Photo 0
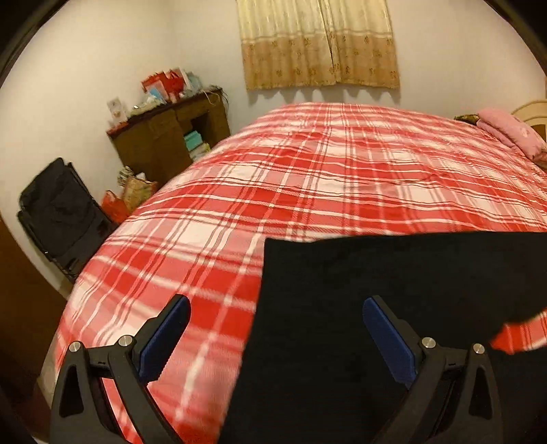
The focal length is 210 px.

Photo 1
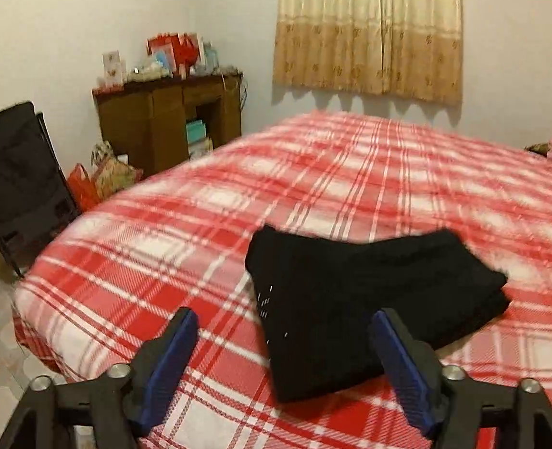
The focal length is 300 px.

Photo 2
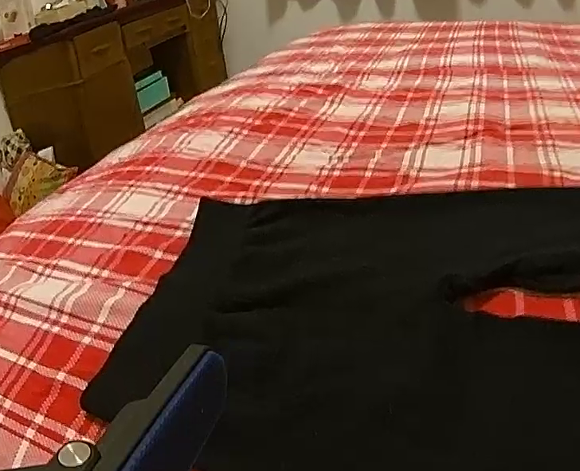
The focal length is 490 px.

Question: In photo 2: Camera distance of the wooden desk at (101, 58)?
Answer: 170.6 cm

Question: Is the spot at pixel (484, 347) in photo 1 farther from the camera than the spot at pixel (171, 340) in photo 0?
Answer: yes

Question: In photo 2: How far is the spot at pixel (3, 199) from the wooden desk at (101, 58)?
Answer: 65.0 cm

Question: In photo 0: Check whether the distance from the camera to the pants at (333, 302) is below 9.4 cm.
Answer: no

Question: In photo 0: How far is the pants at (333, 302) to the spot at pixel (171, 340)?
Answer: 12.8 cm

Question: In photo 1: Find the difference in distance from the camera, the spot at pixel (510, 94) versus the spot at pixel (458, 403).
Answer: 148.6 cm

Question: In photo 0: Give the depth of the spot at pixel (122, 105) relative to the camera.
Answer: 106.1 cm

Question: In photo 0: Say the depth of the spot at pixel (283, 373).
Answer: 12.7 cm

